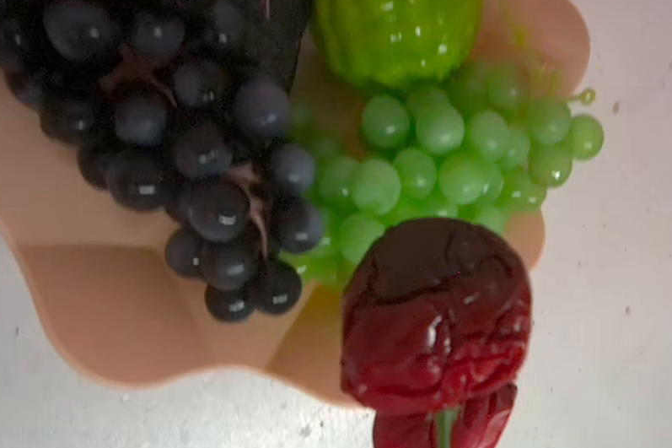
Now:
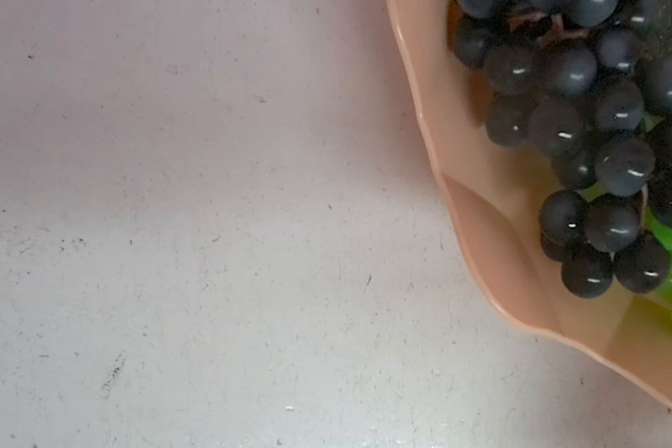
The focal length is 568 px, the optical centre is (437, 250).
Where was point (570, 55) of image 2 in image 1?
[133, 101]
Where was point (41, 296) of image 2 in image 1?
out of view
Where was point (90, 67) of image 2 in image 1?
out of view
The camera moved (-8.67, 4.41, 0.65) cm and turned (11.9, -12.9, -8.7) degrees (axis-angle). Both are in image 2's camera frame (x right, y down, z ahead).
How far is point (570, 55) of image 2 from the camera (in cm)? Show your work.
In image 1: (133, 101)
Lens distortion: small, but non-square pixels can throw off triangulation
Depth by eye ≈ 17.9 cm
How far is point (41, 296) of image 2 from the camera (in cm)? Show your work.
In image 1: out of view, so can't triangulate
Depth by eye ≈ 19.2 cm
